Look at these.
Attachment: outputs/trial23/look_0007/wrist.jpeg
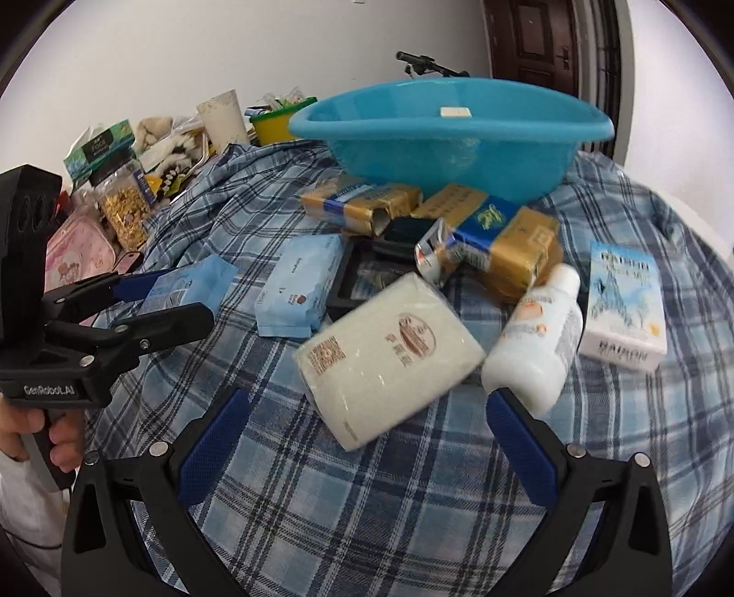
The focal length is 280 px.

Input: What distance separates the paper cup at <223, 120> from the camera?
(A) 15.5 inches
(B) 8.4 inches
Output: (A) 15.5 inches
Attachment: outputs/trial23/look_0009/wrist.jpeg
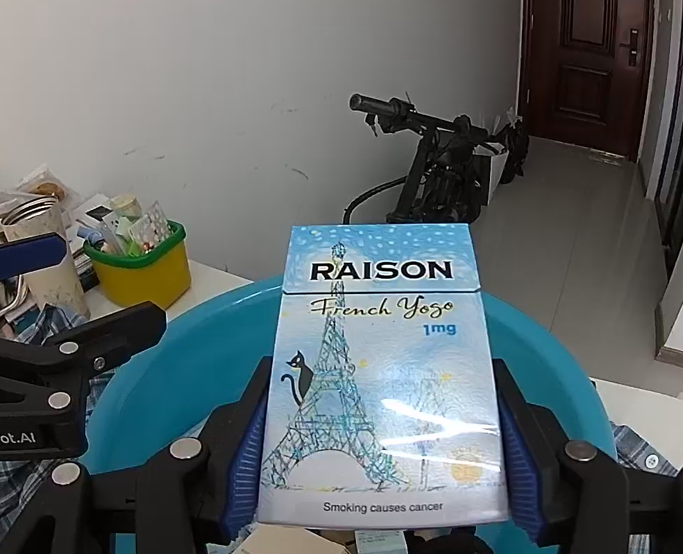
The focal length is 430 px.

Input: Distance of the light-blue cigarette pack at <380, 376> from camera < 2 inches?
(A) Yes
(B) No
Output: (B) No
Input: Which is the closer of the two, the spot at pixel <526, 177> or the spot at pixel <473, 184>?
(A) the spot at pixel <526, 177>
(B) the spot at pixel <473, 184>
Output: (B) the spot at pixel <473, 184>
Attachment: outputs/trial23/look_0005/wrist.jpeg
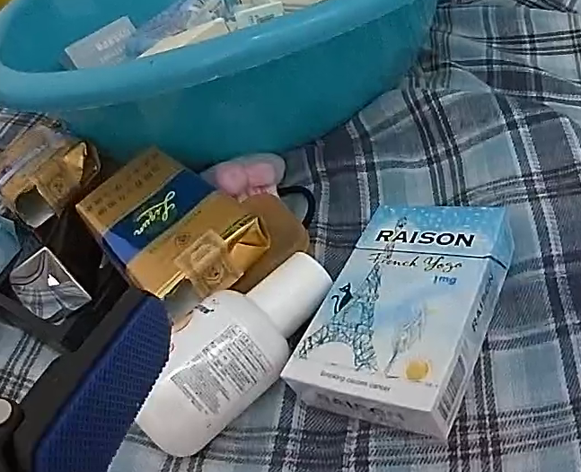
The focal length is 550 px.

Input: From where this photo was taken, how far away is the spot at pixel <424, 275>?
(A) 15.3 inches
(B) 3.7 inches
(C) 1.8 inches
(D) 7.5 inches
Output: (D) 7.5 inches
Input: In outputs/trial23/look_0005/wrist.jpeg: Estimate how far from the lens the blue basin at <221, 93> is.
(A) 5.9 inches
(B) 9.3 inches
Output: (B) 9.3 inches
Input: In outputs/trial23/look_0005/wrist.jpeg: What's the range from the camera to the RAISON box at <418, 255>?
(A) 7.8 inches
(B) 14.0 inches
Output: (A) 7.8 inches
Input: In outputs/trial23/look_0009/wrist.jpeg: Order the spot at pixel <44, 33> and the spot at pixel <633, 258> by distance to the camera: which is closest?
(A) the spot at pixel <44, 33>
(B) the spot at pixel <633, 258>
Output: (A) the spot at pixel <44, 33>
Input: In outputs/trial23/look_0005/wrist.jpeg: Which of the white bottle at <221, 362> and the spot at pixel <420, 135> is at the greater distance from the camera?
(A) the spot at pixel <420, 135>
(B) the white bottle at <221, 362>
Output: (A) the spot at pixel <420, 135>
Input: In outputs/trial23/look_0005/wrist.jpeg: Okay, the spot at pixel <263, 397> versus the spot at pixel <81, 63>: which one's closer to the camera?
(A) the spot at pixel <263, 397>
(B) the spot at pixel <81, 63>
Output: (A) the spot at pixel <263, 397>
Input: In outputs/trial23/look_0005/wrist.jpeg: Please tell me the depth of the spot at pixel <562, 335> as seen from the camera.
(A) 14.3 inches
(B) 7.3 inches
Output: (B) 7.3 inches
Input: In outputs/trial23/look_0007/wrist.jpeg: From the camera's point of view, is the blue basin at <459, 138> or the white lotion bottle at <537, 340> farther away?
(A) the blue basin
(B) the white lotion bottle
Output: (A) the blue basin
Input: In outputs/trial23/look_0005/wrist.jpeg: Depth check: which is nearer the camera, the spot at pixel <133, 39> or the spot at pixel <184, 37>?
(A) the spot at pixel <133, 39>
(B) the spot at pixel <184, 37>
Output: (B) the spot at pixel <184, 37>
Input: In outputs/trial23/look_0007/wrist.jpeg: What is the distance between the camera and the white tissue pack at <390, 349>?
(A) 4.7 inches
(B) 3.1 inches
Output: (A) 4.7 inches
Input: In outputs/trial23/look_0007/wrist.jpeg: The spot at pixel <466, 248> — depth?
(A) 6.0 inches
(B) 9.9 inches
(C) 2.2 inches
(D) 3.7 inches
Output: (A) 6.0 inches
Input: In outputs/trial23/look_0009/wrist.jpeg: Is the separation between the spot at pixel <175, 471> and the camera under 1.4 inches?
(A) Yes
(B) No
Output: (B) No
